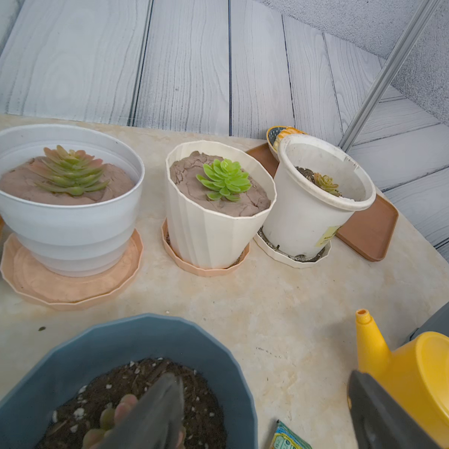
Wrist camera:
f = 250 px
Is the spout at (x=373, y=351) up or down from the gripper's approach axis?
Down.
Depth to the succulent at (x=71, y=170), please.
Around 0.24 metres.
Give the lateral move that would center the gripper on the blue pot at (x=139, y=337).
Left by 0.09 metres.
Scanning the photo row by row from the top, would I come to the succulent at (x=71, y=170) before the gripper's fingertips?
Yes.
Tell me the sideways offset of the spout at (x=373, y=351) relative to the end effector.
Right by 0.13 metres.
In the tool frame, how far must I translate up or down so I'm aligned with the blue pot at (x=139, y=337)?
Down by 0.06 metres.
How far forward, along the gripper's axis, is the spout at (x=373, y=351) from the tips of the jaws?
Around 0.13 metres.
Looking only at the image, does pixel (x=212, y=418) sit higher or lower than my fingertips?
Lower.
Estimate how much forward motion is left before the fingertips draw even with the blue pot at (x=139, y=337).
Around 0.07 metres.
